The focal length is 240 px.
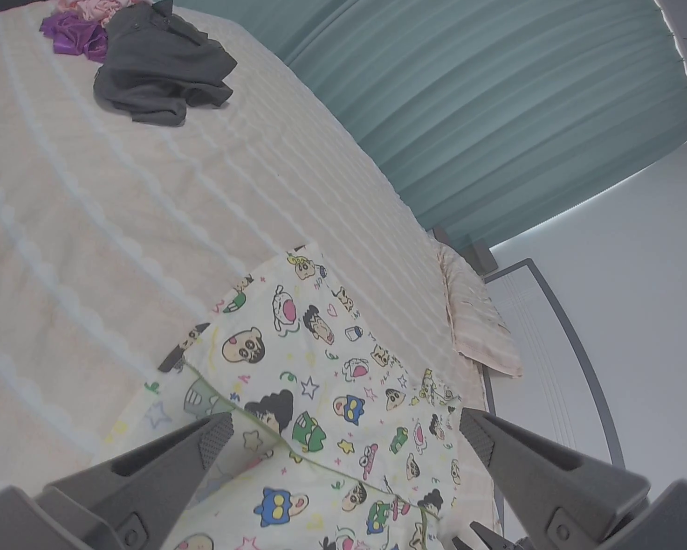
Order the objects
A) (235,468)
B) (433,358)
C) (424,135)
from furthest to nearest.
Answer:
(424,135), (433,358), (235,468)

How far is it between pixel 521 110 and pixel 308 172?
1.354 metres

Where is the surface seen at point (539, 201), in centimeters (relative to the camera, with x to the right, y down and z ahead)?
(131.0, -51.8, 131.4)

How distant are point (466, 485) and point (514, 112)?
169.1cm

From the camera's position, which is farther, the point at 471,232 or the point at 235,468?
the point at 471,232

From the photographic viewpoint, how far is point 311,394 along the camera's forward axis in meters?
0.258

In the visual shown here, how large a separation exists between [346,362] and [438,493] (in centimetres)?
31.6

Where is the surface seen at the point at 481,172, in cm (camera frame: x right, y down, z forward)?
(83.2, -63.6, 129.3)

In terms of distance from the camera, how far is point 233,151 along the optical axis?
14.63 inches

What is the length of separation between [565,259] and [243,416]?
1.599 metres

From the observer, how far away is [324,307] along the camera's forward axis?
1.187ft

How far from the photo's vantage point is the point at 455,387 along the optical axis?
2.045 feet

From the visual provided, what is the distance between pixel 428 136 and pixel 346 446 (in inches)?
58.28

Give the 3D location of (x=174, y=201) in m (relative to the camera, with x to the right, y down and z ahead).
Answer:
(-0.200, -0.091, 0.248)

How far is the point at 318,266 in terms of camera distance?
386 mm

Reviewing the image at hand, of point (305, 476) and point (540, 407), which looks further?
point (540, 407)

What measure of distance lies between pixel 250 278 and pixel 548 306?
1.292 meters

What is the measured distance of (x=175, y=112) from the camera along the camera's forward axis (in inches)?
11.12

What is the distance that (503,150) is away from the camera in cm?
117.6

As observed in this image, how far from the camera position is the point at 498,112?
1055mm

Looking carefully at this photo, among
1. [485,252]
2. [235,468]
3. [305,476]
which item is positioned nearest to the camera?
[235,468]

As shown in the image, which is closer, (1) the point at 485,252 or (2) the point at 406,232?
(2) the point at 406,232

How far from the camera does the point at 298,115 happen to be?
68.9cm
